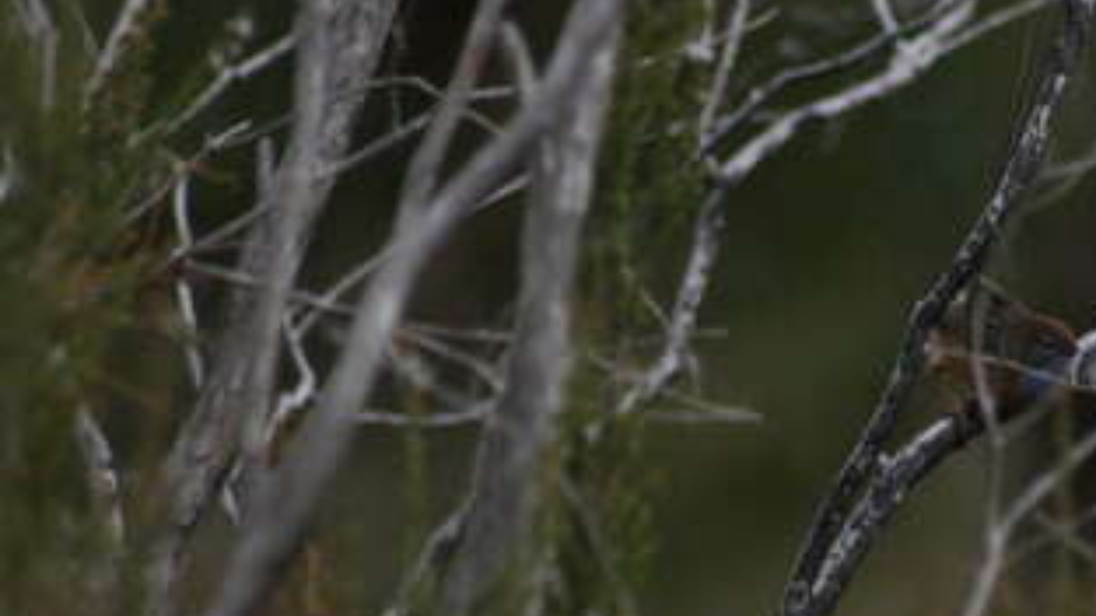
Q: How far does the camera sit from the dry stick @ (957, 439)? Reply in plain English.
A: Depth: 2.00m.
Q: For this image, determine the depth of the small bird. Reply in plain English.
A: Around 2.06m.
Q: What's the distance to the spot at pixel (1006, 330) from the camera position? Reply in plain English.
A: Around 2.06m.
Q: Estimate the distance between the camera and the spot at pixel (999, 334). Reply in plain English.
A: Roughly 2.06m.
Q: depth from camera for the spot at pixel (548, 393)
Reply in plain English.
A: About 1.70m from the camera.
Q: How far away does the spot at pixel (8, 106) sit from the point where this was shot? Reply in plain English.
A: The depth is 1.80m.
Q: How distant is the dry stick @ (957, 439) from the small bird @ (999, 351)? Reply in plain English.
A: I'd say 0.09m.
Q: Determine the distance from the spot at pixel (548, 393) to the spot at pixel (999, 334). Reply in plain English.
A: Somewhere around 0.44m.
